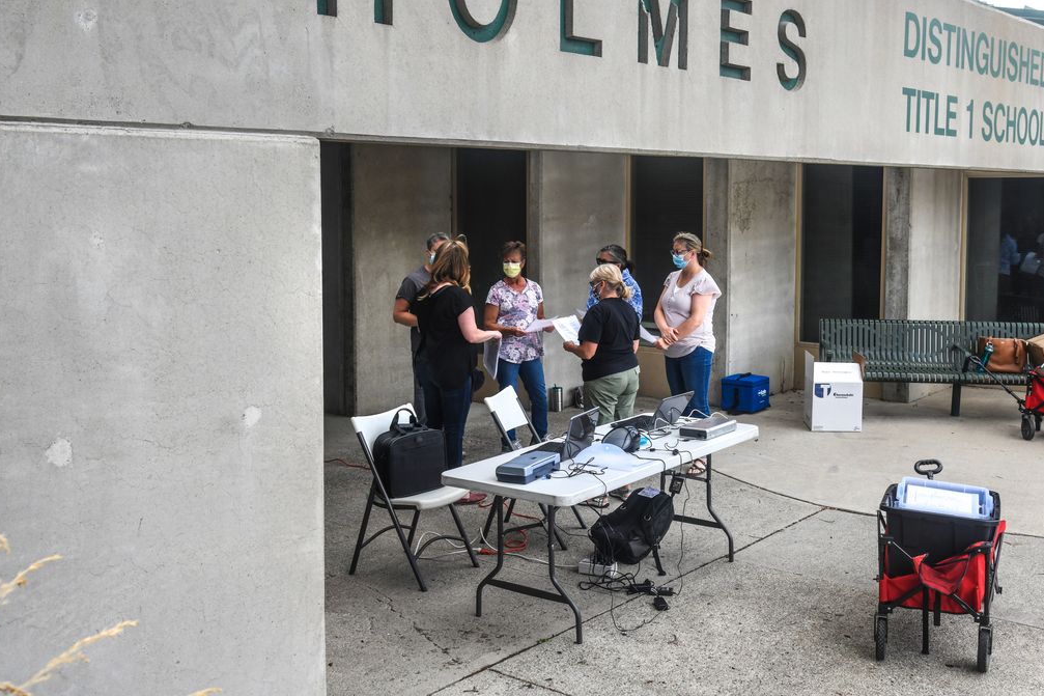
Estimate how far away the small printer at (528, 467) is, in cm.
599.0
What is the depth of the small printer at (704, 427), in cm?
702.3
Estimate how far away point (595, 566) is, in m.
6.79
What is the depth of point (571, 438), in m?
6.52
